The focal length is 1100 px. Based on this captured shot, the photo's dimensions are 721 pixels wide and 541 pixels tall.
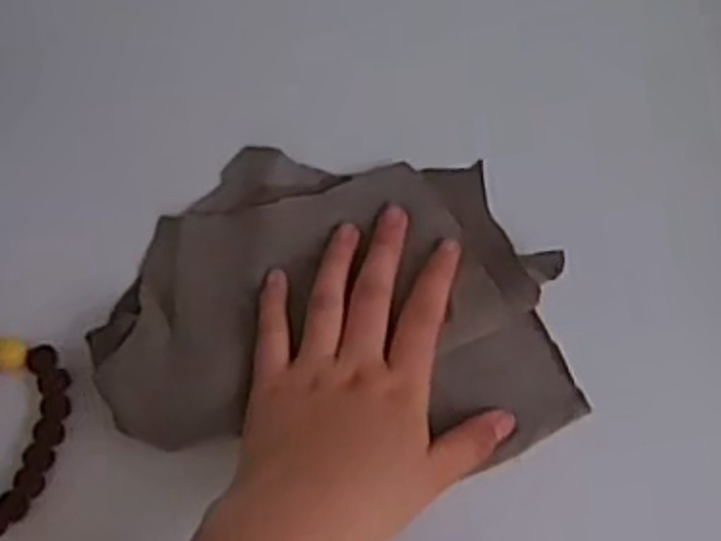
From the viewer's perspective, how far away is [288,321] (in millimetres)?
482

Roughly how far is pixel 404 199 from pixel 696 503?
197 mm

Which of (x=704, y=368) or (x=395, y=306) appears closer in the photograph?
(x=395, y=306)

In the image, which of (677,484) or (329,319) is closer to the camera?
(329,319)

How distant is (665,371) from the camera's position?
534 millimetres

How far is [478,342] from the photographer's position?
48.4 centimetres

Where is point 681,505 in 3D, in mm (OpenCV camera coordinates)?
(151, 110, 524)

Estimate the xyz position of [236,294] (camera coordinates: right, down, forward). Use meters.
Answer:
(-0.055, 0.011, 0.490)

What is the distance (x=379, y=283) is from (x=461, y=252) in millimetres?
40

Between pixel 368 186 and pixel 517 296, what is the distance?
0.09 m

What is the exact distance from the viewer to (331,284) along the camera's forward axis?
479 millimetres

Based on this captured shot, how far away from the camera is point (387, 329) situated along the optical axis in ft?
1.54

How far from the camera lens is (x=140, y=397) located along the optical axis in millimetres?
471

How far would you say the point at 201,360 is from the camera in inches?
18.78

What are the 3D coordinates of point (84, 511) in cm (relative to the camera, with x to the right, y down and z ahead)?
(-12.1, 10.5, 48.5)

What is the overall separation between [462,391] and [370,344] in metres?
0.05

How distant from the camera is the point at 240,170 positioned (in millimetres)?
514

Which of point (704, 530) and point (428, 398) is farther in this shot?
point (704, 530)

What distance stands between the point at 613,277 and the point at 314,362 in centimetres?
17.5

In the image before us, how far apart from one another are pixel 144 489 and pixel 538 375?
18.0 centimetres

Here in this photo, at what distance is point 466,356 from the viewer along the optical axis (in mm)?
482
